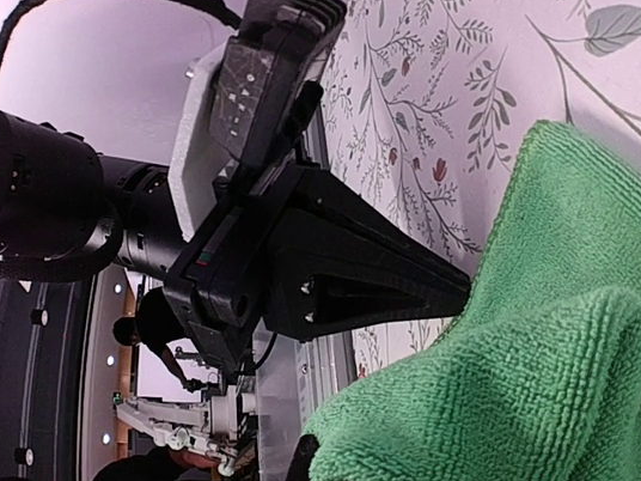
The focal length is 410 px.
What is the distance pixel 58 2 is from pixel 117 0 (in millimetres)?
80

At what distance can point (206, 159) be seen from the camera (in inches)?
5.31

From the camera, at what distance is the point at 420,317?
0.165 metres

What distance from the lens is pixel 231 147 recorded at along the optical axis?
119 millimetres

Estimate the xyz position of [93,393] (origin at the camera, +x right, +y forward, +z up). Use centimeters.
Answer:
(-284.2, 432.6, -190.2)

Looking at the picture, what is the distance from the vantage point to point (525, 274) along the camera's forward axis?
120mm

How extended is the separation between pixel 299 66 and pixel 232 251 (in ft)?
0.225

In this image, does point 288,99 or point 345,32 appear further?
point 345,32

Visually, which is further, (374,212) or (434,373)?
(374,212)

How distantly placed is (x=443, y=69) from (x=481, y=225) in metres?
0.086

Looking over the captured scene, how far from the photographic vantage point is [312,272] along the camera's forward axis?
0.490ft

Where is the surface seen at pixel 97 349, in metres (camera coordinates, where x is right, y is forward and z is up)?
(-2.818, 4.501, -1.376)

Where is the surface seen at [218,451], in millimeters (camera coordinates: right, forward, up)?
(-264, 928, -540)

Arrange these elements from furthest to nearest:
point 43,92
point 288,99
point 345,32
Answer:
point 43,92, point 345,32, point 288,99

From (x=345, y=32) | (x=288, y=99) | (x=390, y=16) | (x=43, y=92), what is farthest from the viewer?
(x=43, y=92)

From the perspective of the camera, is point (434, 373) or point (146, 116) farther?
point (146, 116)

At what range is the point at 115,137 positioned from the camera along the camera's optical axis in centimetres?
57.7

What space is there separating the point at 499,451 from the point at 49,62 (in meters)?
0.615

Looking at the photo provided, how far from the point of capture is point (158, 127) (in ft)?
1.864

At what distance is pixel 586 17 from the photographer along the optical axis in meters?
0.099

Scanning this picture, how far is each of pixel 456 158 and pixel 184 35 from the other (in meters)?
0.402

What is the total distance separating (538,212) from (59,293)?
5255 millimetres

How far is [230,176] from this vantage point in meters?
0.153
